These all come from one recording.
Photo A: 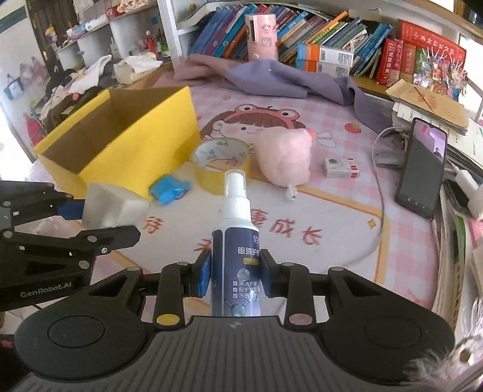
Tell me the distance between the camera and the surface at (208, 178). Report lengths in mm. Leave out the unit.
302

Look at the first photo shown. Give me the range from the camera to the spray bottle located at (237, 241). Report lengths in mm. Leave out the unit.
127

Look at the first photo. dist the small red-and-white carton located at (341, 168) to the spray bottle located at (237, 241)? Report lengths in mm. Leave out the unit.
251

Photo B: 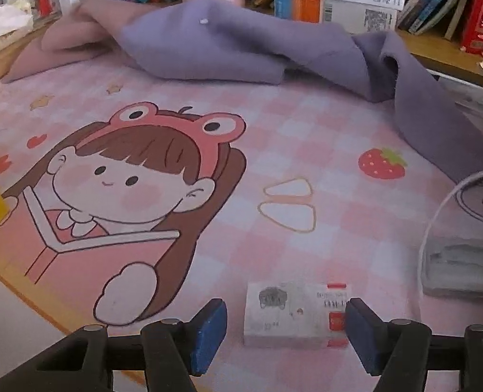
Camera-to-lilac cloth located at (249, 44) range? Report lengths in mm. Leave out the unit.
345

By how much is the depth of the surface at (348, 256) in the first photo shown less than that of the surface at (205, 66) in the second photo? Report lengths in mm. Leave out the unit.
115

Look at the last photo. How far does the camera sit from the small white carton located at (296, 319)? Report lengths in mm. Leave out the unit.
158

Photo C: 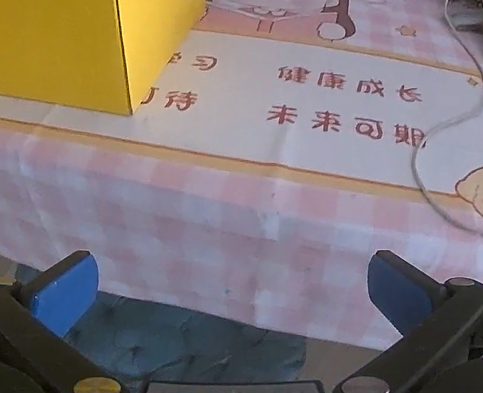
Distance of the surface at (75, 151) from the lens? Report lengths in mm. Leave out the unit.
334

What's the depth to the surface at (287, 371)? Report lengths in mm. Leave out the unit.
890

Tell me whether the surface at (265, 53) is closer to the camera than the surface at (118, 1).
No.

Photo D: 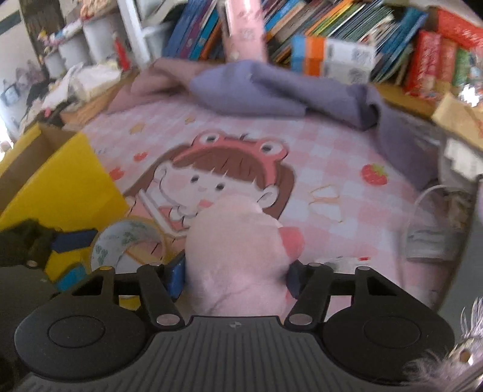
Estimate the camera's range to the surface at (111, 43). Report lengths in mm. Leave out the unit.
681

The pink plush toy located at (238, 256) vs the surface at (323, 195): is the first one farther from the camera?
No.

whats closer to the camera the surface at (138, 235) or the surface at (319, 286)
surface at (319, 286)

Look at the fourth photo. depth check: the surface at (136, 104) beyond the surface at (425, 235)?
Yes.

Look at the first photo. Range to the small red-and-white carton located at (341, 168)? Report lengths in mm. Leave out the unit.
308

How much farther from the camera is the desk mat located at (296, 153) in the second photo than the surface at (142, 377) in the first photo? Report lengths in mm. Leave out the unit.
235

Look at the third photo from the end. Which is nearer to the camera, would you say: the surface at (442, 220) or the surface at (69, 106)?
surface at (442, 220)

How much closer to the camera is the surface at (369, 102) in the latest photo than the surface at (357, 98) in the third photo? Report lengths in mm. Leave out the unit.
137

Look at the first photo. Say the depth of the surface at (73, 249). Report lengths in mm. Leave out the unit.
115

